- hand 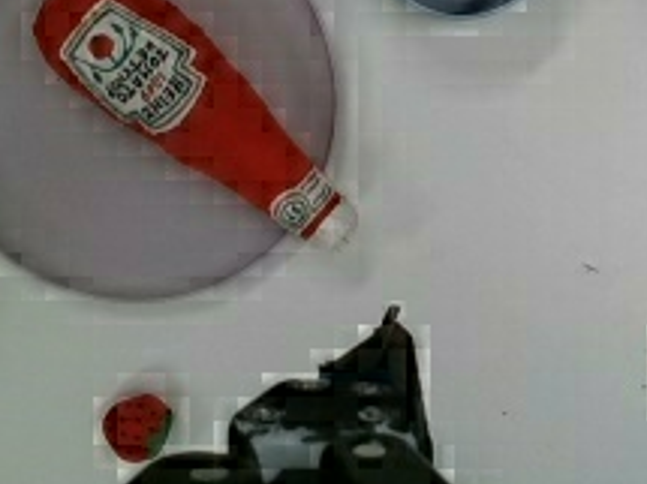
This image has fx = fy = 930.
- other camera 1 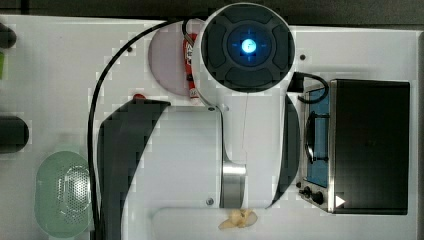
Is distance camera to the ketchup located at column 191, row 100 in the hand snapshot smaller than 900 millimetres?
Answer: yes
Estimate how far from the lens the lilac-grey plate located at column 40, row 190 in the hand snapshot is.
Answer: approx. 569 millimetres
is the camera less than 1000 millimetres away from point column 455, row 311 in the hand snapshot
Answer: yes
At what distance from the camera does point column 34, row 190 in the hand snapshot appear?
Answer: approx. 568 millimetres
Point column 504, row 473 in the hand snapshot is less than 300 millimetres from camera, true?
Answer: no
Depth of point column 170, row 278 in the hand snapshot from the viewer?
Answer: approx. 576 millimetres
